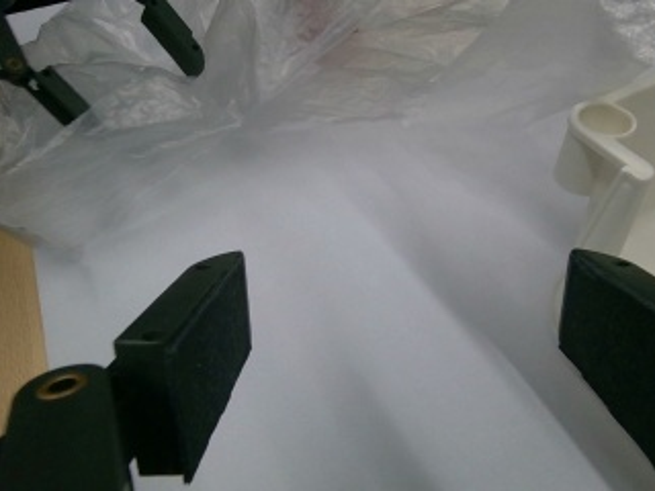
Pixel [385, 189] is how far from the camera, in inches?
9.3 inches
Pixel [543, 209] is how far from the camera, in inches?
8.4 inches
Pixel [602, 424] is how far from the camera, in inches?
5.9 inches
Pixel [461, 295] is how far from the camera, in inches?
7.5 inches
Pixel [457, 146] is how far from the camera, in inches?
9.9 inches
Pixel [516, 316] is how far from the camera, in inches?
7.1 inches
